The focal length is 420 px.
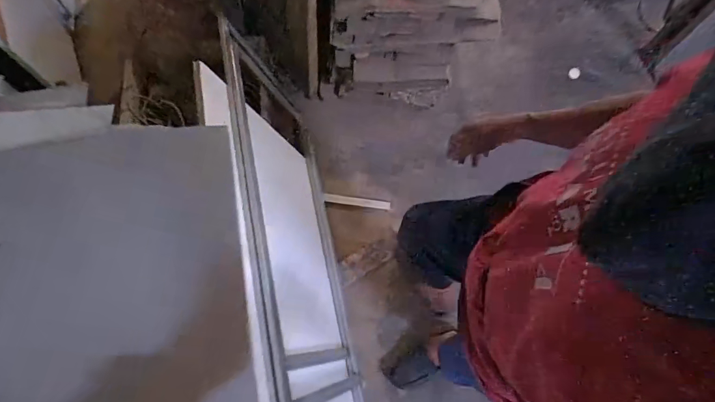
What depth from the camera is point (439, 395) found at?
132.5cm

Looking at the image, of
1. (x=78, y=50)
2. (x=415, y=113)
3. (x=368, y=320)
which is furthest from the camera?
(x=78, y=50)

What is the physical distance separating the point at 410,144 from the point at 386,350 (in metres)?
0.745

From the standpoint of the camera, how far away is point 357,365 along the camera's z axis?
1.324 metres

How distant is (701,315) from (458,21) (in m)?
1.162

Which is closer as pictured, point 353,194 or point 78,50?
point 353,194

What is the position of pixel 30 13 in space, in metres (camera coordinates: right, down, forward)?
(-1.199, -0.686, 1.528)

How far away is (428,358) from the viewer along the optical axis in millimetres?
1367

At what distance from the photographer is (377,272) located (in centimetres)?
146.3

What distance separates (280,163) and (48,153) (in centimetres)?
74.9

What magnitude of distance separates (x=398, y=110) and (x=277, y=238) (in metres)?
0.655

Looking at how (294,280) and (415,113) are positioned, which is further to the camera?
(415,113)

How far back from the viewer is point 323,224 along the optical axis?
1.487 meters

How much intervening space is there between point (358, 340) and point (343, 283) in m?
0.193

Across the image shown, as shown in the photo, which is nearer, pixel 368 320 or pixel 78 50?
pixel 368 320

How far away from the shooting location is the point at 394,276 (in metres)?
1.468

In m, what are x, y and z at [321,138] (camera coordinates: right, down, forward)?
(-0.130, -0.225, 1.495)

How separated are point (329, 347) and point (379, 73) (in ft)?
3.088

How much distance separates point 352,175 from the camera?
60.23 inches

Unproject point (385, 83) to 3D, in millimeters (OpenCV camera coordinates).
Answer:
(102, -423, 1500)

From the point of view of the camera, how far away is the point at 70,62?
1.740 m

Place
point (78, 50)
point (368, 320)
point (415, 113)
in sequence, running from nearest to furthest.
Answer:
point (368, 320)
point (415, 113)
point (78, 50)

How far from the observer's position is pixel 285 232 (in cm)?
144.1
